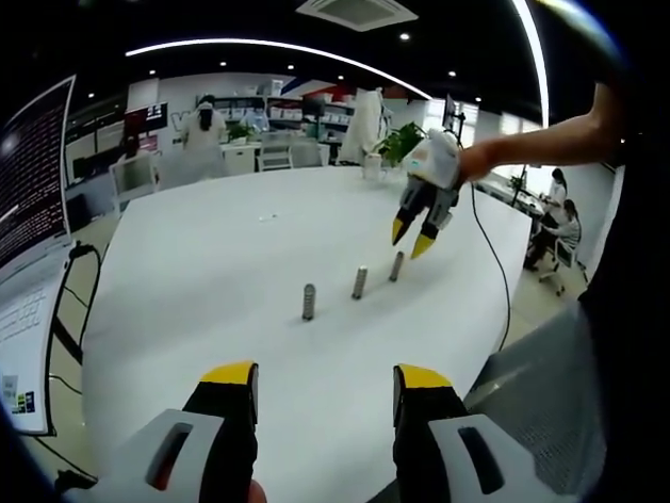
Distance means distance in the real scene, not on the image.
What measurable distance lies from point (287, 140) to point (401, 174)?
6.275ft

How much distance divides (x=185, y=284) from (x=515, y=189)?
4.378 m

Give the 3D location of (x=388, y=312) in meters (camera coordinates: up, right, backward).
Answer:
(-0.094, 0.083, -0.334)

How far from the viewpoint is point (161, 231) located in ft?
1.580

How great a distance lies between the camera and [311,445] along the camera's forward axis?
15.7 centimetres

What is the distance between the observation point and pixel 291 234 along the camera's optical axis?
0.521m

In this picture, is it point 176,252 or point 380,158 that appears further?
point 380,158

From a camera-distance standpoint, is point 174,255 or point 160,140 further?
point 160,140

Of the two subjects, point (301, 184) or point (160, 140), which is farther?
point (160, 140)

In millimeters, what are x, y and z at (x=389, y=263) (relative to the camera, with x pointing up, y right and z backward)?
(-25, 112, -457)

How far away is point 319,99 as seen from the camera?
3.548 m

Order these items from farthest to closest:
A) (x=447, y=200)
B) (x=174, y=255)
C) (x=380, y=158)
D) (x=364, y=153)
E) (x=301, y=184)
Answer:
1. (x=364, y=153)
2. (x=380, y=158)
3. (x=301, y=184)
4. (x=174, y=255)
5. (x=447, y=200)

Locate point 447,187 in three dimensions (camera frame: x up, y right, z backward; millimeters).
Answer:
(95, 163, -288)

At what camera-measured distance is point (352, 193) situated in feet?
2.885

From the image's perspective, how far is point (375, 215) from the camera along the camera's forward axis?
69.2 centimetres

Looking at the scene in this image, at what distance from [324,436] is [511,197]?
3.611 m

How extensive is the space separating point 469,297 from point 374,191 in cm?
68.7

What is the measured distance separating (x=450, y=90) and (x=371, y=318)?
6399 millimetres

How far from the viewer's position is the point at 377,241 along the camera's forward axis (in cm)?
53.9

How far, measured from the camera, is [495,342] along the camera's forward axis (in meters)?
0.286

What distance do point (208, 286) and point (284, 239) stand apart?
0.689 ft

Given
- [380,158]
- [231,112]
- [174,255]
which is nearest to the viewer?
[174,255]

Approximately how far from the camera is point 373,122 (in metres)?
1.482
